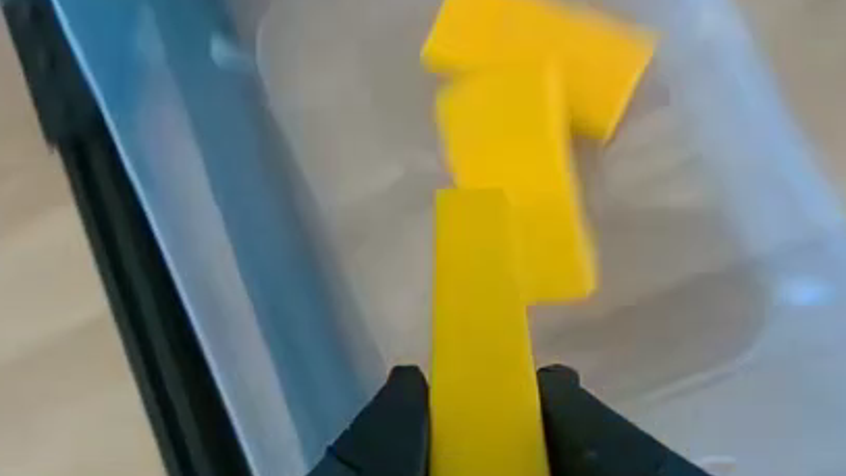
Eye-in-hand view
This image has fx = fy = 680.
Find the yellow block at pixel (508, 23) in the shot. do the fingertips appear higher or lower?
lower
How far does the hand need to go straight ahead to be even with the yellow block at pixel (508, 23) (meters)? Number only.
0.107
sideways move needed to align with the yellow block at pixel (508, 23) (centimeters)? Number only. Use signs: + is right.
+1.7
